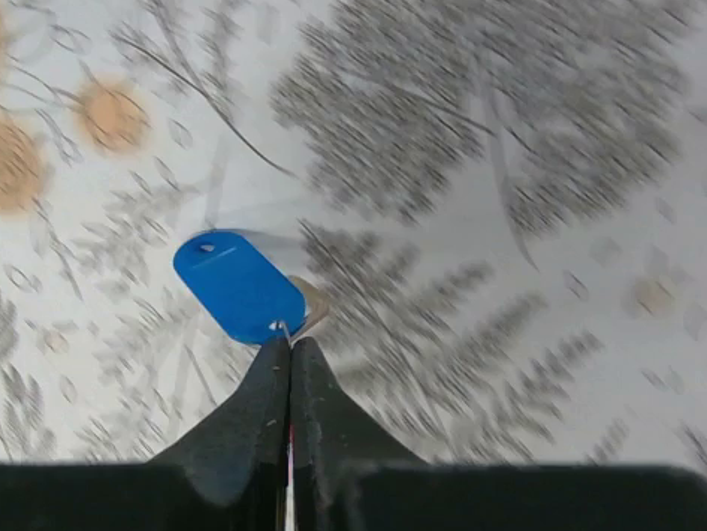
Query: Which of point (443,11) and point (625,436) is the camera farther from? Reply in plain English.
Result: Point (625,436) is more distant.
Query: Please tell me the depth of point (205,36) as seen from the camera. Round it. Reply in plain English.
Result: I'd say 0.17 m.
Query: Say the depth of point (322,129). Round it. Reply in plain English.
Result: Looks like 0.18 m.
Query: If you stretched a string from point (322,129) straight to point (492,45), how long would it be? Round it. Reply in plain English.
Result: The distance is about 0.05 m.
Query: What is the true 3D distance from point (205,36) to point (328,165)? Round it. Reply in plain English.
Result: roughly 0.05 m
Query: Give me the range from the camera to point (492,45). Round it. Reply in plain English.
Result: It's roughly 0.17 m from the lens.
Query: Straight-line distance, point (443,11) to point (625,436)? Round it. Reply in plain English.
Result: Estimated: 0.13 m.
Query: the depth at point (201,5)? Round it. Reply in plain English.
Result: 0.17 m or so.
